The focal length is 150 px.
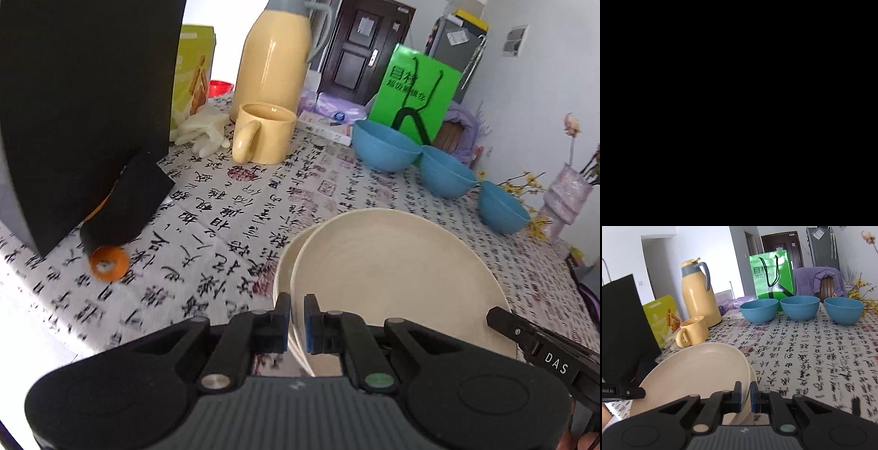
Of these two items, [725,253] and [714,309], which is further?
[725,253]

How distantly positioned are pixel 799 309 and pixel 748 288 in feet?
9.592

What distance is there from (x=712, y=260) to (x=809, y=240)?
2099 mm

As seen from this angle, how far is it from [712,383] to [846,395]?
0.723 ft

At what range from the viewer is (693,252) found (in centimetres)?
285.7

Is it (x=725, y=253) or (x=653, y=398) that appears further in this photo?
(x=725, y=253)

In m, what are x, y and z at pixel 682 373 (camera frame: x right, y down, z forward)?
(-0.097, 0.058, 0.231)

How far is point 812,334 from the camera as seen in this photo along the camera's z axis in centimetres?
39.3

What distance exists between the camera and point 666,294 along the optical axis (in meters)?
3.753

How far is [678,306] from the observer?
3821mm

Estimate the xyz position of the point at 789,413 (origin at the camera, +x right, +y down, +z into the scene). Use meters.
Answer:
(0.025, 0.037, 0.064)

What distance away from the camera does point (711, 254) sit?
108.09 inches

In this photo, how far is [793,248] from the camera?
3888mm

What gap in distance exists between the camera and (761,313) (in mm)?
499

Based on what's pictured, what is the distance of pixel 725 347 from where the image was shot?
0.691 ft

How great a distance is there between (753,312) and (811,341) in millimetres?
220

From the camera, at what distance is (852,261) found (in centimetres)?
147.5

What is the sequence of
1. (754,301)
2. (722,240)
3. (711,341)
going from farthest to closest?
1. (722,240)
2. (754,301)
3. (711,341)

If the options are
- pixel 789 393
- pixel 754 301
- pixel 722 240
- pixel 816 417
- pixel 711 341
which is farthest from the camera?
pixel 722 240

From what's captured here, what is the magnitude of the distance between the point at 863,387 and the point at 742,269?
10.218ft

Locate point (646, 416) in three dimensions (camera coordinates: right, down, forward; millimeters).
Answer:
(-47, 37, 54)

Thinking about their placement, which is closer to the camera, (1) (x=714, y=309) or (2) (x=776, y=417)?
(2) (x=776, y=417)

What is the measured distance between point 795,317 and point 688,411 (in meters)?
0.482
